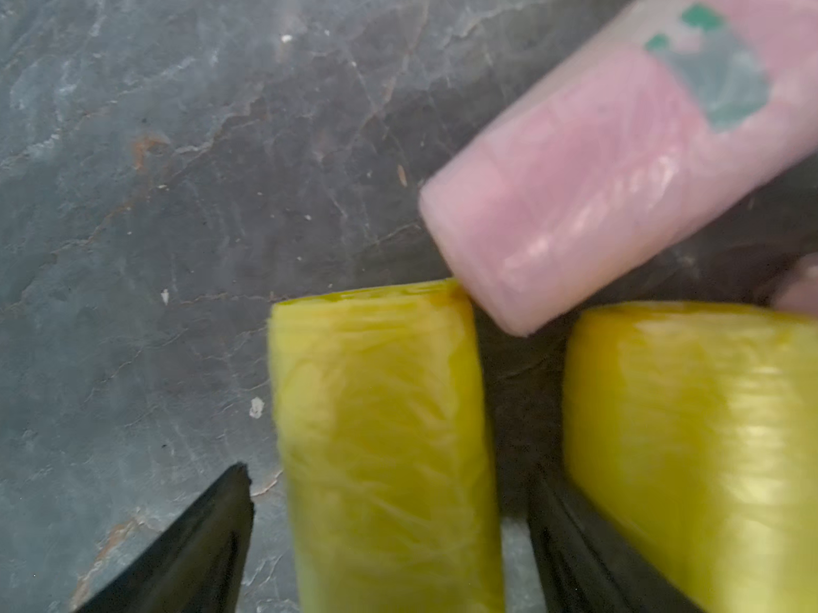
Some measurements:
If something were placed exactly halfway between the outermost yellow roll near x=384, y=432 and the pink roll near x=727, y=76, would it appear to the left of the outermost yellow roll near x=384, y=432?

no

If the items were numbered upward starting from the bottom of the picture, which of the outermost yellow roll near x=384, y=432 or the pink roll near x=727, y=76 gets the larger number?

the pink roll

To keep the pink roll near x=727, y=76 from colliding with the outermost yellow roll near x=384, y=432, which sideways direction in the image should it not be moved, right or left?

left

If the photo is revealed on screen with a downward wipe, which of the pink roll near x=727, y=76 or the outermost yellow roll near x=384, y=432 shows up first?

the pink roll

